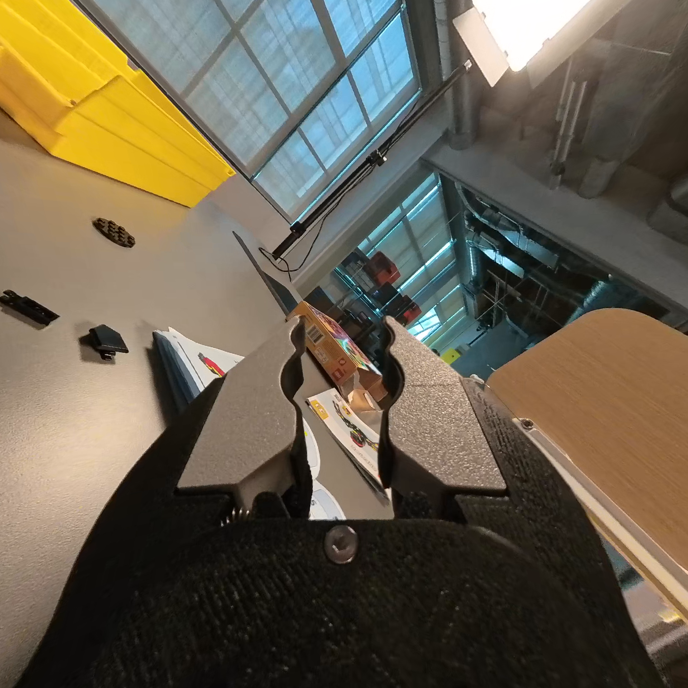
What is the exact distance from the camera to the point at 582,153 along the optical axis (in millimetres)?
2331

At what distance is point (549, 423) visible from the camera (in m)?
0.327

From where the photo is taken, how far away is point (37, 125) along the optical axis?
0.861 feet

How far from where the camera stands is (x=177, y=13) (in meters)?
1.949

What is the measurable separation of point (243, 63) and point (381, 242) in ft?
9.236

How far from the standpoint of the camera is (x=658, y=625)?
2.701 meters

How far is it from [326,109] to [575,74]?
203.3cm

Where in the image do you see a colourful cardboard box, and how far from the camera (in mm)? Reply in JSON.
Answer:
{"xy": [331, 353], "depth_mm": 450}

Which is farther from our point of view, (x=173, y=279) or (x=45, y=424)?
(x=173, y=279)

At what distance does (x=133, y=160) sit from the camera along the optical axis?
1.123ft

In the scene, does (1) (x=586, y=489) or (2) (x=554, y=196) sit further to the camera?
(2) (x=554, y=196)

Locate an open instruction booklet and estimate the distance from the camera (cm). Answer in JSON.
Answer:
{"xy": [197, 363], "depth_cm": 19.9}

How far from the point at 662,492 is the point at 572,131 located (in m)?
2.867

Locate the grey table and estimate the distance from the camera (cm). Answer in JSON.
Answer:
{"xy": [149, 283], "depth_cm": 25.4}

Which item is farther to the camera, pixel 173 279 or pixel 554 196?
pixel 554 196

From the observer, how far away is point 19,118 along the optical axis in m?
0.263

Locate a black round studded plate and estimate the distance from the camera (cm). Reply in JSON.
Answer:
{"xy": [113, 232], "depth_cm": 25.7}

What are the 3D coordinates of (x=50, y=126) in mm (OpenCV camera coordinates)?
(-265, -196, 260)

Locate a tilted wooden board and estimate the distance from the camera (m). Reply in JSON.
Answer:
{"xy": [595, 409], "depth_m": 0.321}

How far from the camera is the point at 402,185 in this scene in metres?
3.580

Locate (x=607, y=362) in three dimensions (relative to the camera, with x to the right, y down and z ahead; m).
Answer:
(0.315, 0.022, 0.345)

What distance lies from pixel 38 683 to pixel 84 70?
66.0 cm
